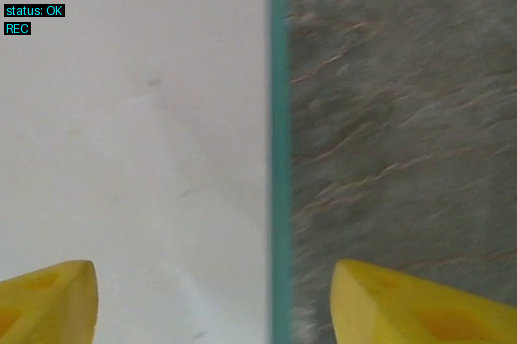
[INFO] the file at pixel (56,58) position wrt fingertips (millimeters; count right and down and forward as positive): (-57, -25, 79)
